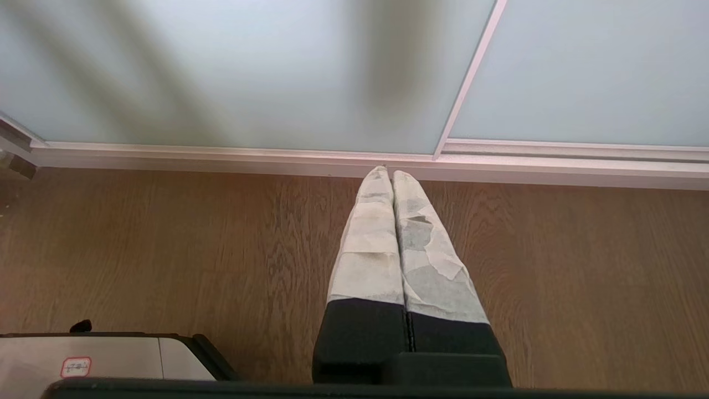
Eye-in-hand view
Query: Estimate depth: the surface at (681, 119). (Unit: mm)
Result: approx. 626 mm
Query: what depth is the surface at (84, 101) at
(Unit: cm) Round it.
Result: approx. 61 cm
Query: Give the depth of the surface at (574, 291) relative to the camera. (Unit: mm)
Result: approx. 760 mm
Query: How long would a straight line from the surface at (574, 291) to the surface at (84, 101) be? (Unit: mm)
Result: approx. 1018 mm
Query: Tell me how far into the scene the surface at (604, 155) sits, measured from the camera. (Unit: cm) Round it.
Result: approx. 76 cm
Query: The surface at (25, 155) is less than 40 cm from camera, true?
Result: no
